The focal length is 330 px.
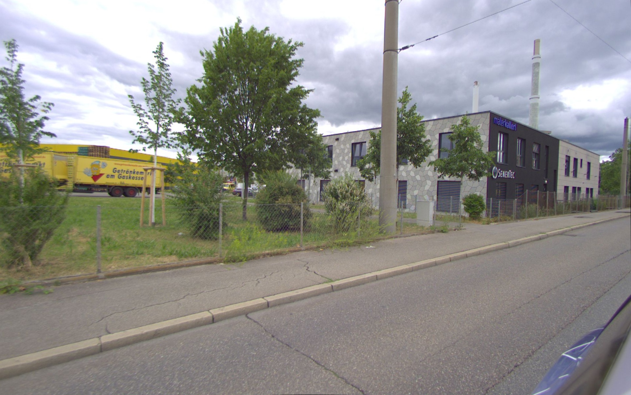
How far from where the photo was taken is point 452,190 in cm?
2626

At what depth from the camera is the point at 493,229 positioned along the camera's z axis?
12938mm

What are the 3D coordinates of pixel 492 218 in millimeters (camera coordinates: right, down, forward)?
(8368, 1101, 15108)

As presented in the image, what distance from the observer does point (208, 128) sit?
12.9 meters

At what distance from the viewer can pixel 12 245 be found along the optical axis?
5.50m

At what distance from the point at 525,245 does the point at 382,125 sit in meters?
5.72

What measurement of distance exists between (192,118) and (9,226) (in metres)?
8.51

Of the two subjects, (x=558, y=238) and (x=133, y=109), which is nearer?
(x=133, y=109)

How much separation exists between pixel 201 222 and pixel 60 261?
2.98m

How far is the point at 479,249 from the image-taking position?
8438mm

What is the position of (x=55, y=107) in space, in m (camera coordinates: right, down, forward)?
(-8.55, -2.79, 10.92)

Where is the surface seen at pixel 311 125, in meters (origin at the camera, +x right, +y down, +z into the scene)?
(-0.01, -3.24, 16.14)

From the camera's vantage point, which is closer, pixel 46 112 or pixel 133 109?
pixel 133 109

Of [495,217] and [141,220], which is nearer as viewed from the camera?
[141,220]

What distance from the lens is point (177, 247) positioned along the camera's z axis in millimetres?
7780

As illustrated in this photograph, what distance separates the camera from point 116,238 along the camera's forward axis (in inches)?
324

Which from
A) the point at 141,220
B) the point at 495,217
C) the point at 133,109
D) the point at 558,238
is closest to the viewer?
the point at 133,109

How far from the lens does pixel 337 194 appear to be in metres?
10.7

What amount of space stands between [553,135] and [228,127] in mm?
34359

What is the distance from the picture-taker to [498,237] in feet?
34.8

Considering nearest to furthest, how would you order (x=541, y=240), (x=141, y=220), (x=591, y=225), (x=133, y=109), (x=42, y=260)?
(x=42, y=260) < (x=133, y=109) < (x=141, y=220) < (x=541, y=240) < (x=591, y=225)

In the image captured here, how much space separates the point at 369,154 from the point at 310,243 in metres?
6.19

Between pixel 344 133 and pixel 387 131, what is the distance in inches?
982
